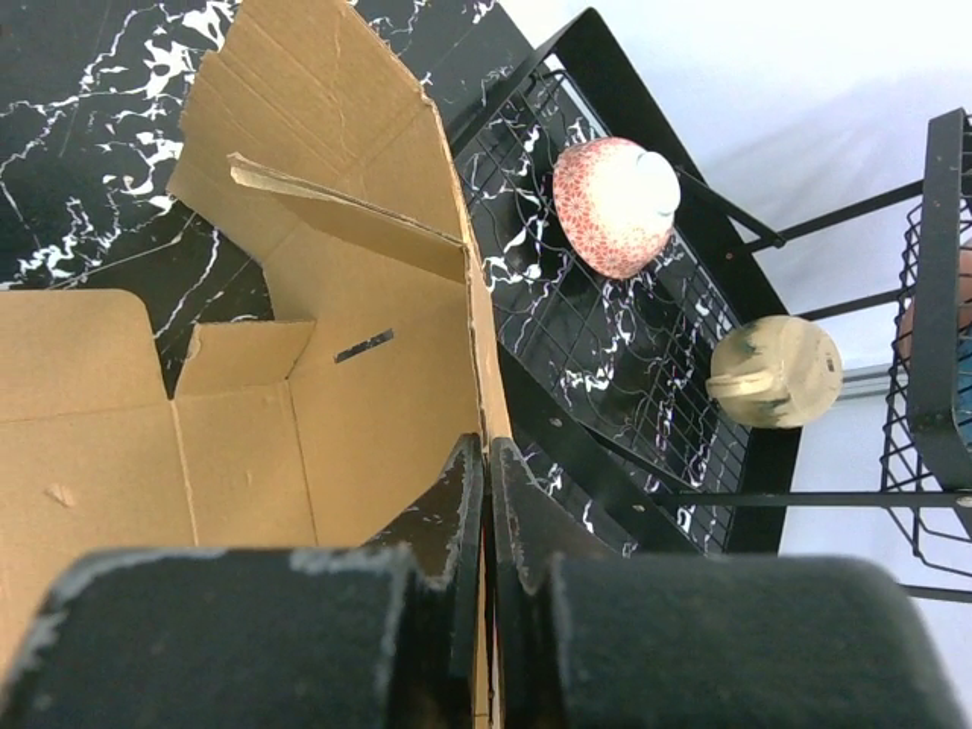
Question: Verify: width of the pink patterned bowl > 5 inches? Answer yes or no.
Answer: no

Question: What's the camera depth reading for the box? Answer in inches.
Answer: 11.8 inches

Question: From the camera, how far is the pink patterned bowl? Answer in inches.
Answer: 17.2 inches

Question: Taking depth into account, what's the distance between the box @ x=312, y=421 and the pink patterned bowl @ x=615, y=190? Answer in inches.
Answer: 10.9 inches

